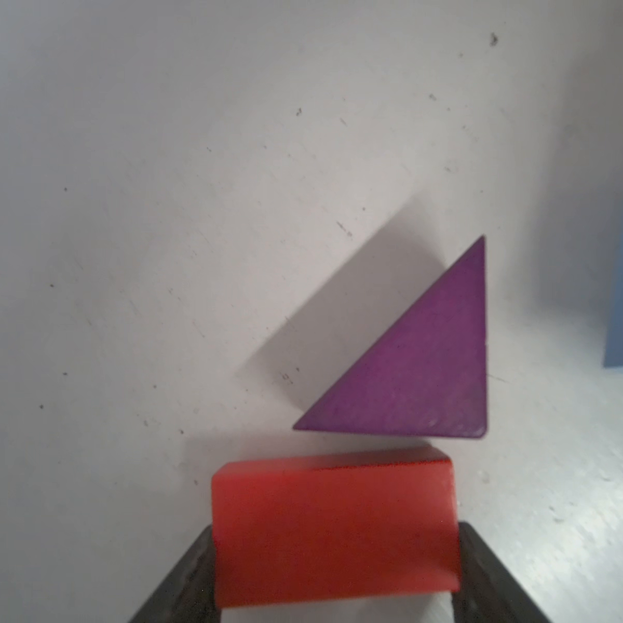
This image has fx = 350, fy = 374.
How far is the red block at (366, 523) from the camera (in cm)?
8.5
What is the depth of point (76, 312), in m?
0.11
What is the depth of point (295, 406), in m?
0.10
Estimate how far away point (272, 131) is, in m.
0.11
